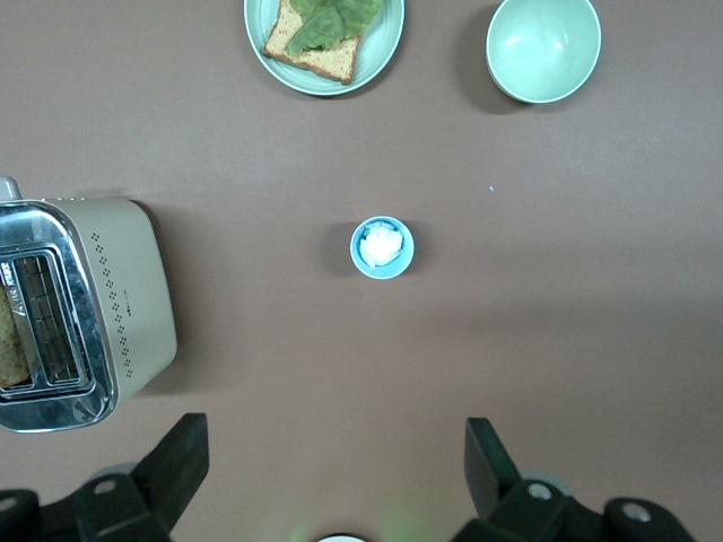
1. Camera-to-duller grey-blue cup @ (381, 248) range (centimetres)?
57.4
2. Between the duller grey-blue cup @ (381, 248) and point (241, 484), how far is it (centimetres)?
43.7
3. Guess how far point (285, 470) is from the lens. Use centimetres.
67.8
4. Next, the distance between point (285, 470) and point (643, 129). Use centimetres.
71.0
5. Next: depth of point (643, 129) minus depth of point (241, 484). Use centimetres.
-10.3
